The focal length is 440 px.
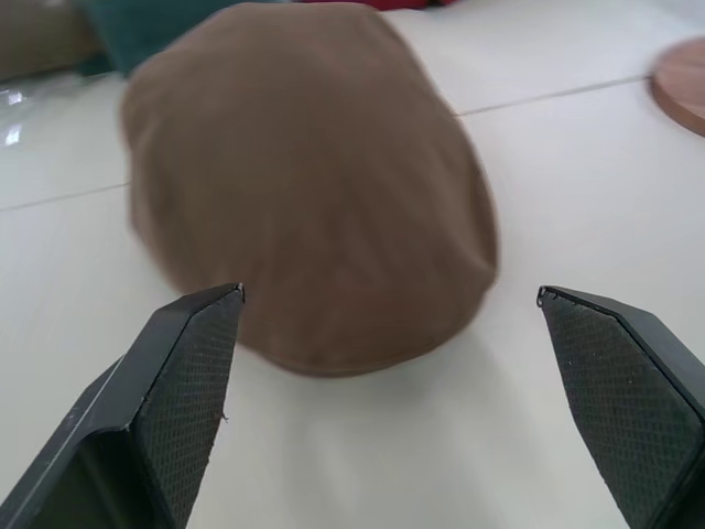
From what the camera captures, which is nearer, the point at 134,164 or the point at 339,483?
the point at 339,483

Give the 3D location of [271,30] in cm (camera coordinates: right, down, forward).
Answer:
(-4.4, -12.7, 23.0)

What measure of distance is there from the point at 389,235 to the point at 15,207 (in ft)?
0.974

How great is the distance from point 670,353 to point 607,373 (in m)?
0.012

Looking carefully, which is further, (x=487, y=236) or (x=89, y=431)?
(x=487, y=236)

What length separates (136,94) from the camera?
24.1cm

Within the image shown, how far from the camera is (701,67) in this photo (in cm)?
32.4

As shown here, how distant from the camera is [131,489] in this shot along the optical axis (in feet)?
0.199

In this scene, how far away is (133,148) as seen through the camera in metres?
0.239

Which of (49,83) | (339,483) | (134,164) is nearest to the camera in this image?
(339,483)

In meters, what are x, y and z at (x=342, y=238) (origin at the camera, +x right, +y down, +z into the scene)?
(-0.005, -0.013, 0.200)

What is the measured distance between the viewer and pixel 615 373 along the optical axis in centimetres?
7.5

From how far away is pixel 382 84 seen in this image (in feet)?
0.736

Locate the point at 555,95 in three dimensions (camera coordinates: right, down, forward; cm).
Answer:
(16.1, -13.6, 34.0)

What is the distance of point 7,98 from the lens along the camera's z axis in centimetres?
38.4

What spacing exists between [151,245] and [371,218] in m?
0.132

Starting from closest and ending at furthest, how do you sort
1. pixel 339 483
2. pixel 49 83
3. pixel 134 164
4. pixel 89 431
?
pixel 89 431, pixel 339 483, pixel 134 164, pixel 49 83

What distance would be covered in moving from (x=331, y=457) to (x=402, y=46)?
22.4 cm

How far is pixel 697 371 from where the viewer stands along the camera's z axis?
0.064 m

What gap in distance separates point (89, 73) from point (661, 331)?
1.626ft

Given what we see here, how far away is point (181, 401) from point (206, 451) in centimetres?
1.6

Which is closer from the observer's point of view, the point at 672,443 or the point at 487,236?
the point at 672,443

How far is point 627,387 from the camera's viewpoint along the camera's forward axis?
2.82 inches
